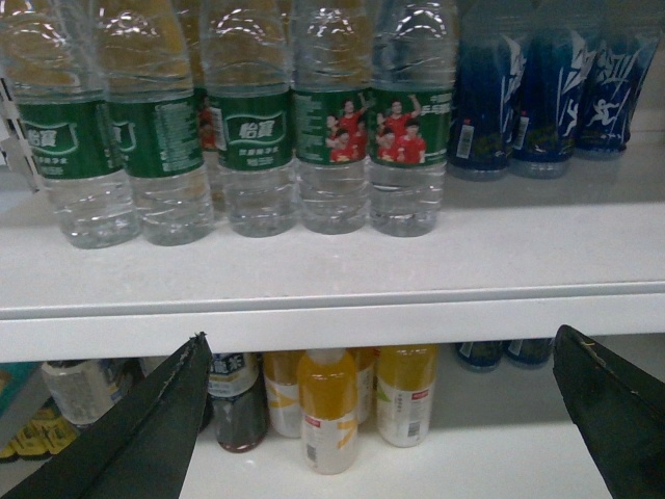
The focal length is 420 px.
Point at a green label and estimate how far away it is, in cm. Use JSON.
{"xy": [68, 135], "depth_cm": 29.3}
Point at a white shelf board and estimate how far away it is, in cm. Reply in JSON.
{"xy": [525, 257], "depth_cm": 32.3}
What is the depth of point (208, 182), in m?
0.348
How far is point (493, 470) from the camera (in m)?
0.480
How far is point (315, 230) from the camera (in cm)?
36.2
